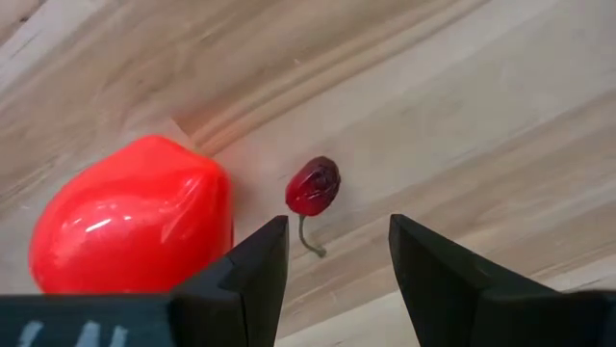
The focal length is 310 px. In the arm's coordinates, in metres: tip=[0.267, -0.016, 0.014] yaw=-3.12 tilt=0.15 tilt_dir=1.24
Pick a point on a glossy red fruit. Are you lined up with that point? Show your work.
Glossy red fruit: pixel (130, 226)
Where the gripper would land: (341, 187)
Offset right in the picture ~ -0.060 m
Offset up in the picture ~ 0.015 m, after correcting for the viewing angle (in raw pixels, the point is below the landing spot)
Picture right, in the arm's axes = (cos(yaw), sin(yaw)) = (cos(-3.12), sin(-3.12)) = (-1.000, -0.022)
Picture up, in the arm's axes = (-sin(yaw), cos(yaw)) = (0.022, -1.000)
Move = offset right * picture right + offset up * picture up = -0.060 * (-1.000, -0.022) + 0.015 * (0.022, -1.000) = (0.060, -0.014) m
New position = tip + move = (0.267, -0.016) + (0.060, -0.014) = (0.327, -0.030) m
Distance to move = sqrt(0.060**2 + (-0.014)**2) = 0.062 m
Lined up (within 0.02 m)? 0.062 >= 0.02, so no
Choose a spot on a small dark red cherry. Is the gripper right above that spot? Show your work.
Small dark red cherry: pixel (313, 186)
Where the gripper would land: (341, 187)
Offset right in the picture ~ -0.012 m
Offset up in the picture ~ 0.010 m
Picture right, in the arm's axes = (cos(yaw), sin(yaw)) = (cos(-3.12), sin(-3.12)) = (-1.000, -0.022)
Picture up, in the arm's axes = (-sin(yaw), cos(yaw)) = (0.022, -1.000)
Move = offset right * picture right + offset up * picture up = -0.012 * (-1.000, -0.022) + 0.010 * (0.022, -1.000) = (0.012, -0.010) m
New position = tip + move = (0.267, -0.016) + (0.012, -0.010) = (0.279, -0.026) m
Distance to move = sqrt(0.012**2 + (-0.010)**2) = 0.016 m
Lined up (within 0.02 m)? 0.016 < 0.02, so yes
